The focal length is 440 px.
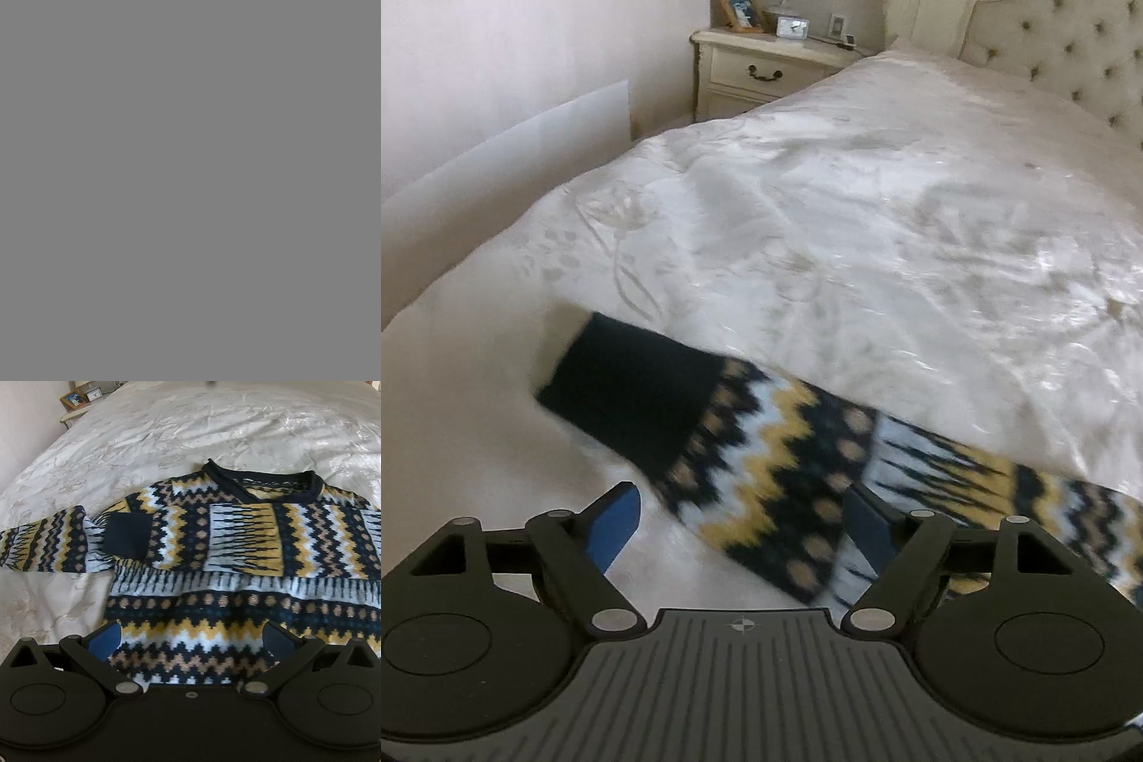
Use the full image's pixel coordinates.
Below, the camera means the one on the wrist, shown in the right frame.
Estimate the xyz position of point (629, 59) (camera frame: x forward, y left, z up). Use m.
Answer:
(0.922, 0.354, 0.900)

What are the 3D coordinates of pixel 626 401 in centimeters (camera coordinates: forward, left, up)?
(18.6, 6.0, -0.9)

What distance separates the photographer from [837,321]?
24.9cm

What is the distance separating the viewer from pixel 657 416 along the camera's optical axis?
0.187 meters

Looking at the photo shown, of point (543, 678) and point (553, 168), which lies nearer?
point (543, 678)

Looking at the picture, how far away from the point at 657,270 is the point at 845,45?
4.618ft

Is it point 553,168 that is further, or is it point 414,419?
point 553,168

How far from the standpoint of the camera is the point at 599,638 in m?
0.055

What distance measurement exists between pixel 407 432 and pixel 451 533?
0.388 feet

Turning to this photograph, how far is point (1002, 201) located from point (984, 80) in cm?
79.4

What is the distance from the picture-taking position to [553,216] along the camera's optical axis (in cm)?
23.3

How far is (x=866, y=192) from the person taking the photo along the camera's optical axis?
35.5 cm

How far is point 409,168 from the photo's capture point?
56.4cm

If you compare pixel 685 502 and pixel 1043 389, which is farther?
pixel 1043 389

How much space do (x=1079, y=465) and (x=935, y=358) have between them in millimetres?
131

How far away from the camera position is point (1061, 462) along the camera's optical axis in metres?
0.229

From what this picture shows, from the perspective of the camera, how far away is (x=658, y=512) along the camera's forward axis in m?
0.174
